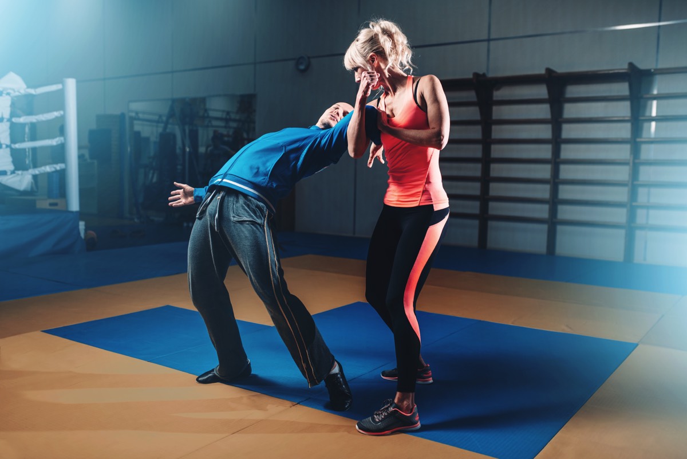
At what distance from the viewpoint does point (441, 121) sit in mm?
2010

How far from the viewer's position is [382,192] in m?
7.82

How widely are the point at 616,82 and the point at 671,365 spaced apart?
4.19 metres

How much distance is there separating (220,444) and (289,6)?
7.56m

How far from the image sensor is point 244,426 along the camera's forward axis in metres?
2.08

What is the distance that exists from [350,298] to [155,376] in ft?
6.31

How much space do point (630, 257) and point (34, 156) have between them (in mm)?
10332

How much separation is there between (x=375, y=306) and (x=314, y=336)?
0.29 m

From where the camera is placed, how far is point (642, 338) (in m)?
3.27

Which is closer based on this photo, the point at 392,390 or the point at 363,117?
the point at 363,117

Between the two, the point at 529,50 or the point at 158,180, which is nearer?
the point at 529,50

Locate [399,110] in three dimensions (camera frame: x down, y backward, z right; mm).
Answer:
(-446, -2146, 211)

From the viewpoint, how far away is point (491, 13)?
683 cm

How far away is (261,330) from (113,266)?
8.50 feet

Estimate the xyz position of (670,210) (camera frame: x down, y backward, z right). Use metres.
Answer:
(-0.20, -5.92, 3.38)

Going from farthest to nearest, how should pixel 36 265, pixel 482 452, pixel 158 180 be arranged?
pixel 158 180 → pixel 36 265 → pixel 482 452

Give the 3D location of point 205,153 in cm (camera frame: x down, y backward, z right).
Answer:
(-119, -894, -215)

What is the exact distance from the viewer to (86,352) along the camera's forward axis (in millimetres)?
2910

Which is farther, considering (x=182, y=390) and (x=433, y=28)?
(x=433, y=28)

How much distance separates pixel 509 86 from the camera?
6766 mm

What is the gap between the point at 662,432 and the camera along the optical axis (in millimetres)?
2066

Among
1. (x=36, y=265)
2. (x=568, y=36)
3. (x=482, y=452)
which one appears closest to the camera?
(x=482, y=452)

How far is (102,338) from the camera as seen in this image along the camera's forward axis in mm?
3150
